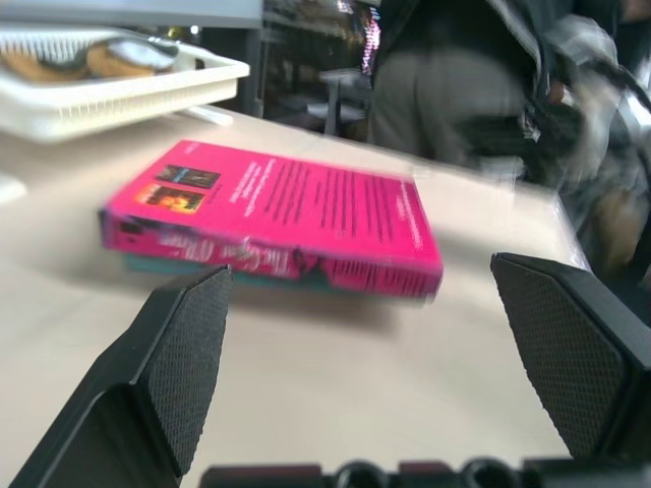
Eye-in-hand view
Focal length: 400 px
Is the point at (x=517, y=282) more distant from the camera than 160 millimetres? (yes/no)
no
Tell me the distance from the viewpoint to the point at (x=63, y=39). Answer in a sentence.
Relative to the camera, the point at (x=63, y=39) sits at a depth of 574 millimetres.
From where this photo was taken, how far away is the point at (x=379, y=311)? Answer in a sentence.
From the lens, the point at (x=379, y=311) is about 312 millimetres away.
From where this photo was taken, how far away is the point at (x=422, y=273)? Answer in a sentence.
The estimated depth of the point at (x=422, y=273) from the camera is 272 millimetres.
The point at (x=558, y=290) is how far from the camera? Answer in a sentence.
Seen from the camera, the point at (x=558, y=290) lies at a depth of 76 millimetres.
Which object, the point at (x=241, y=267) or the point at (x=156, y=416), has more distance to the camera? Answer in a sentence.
Checking the point at (x=241, y=267) against the point at (x=156, y=416), the farther from the camera turns out to be the point at (x=241, y=267).
